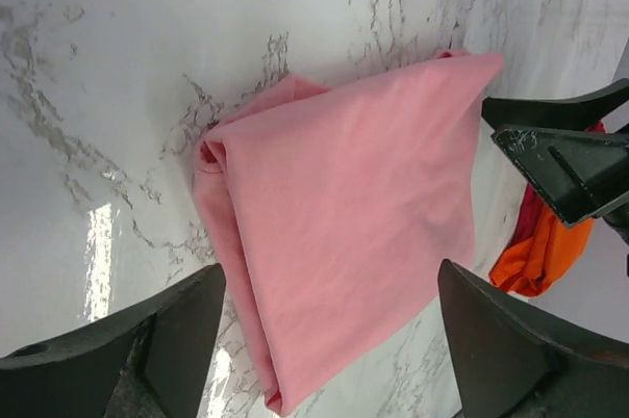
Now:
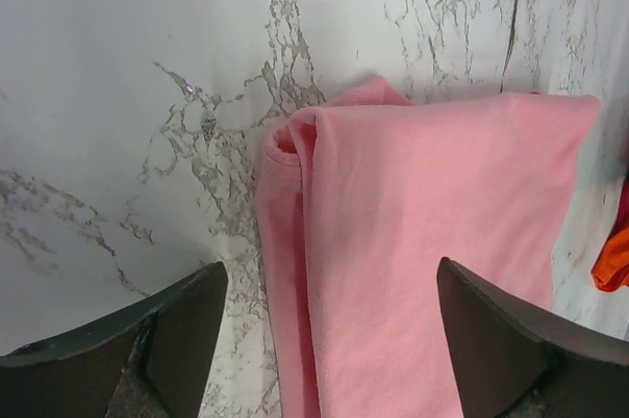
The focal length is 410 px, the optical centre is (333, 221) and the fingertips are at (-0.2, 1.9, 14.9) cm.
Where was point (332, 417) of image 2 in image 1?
[277, 348]
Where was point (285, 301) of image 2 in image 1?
[232, 266]
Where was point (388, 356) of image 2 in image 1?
[321, 297]
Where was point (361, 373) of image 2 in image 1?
[298, 314]
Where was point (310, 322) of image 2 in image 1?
[251, 282]
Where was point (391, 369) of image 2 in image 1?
[324, 306]
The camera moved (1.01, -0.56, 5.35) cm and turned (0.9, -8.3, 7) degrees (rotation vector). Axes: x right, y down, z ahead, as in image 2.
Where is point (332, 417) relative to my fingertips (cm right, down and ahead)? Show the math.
Match in image 1: (277, 348)
Lens distortion: small
Corrected for the turn = (277, 348) rotated by (-0.9, 8.3, -7) degrees = (353, 357)
Shift in y = 357 - 417 = -60 px
Pixels from centre = 357 - 221 = 136 px
Depth = (focal length · move down - pixels from centre · move ahead) / shift = (410 · (-0.56) - 136 · 5.35) / (-60) = (-229.6 - 727.6) / (-60) = -957.2 / (-60) = 16.0 cm
Right of the camera = (x - centre x) · depth / focal length = (332 - 333) · 16.0 / 410 = 0.0 cm
Down from the camera = (y - centre y) · depth / focal length = (417 - 221) · 16.0 / 410 = 7.6 cm
From the fingertips = (right, down, depth) - fingertips = (0.0, 7.6, 16.0) - (-0.2, 1.9, 14.9) = (0.2, 5.7, 1.1) cm
Between the fingers? no
